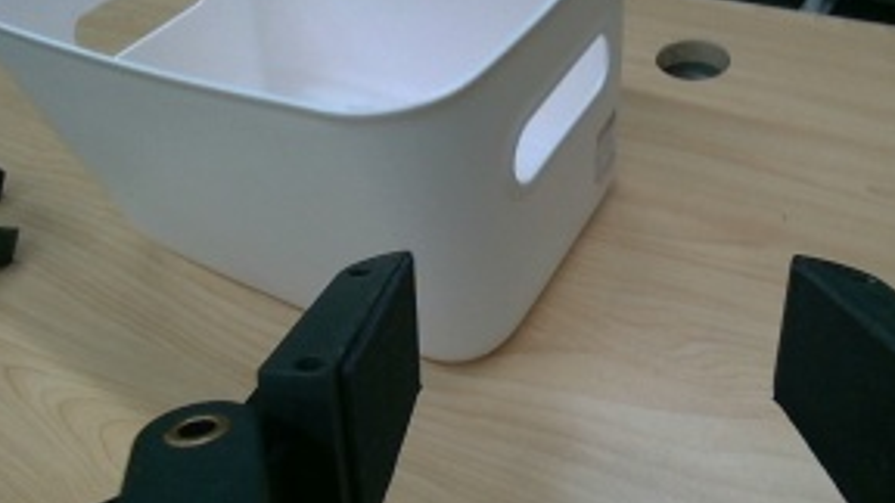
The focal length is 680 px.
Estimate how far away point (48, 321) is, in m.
0.35
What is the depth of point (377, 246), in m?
0.24
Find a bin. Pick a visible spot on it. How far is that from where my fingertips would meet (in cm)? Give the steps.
Where the fingertips would meet: pixel (595, 331), depth ≈ 11.2 cm
Bin: pixel (271, 187), depth ≈ 24.6 cm
Ahead = object depth - fingertip depth = 24.6 - 11.2 = 13.4 cm
Right of the fingertips ≈ -10.7 cm
Down from the fingertips ≈ -4.2 cm
Distance = sqrt(ahead^2 + right^2 + down^2) = sqrt(13.4^2 + (-10.7)^2 + (-4.2)^2) = 17.7 cm
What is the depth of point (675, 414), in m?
0.29
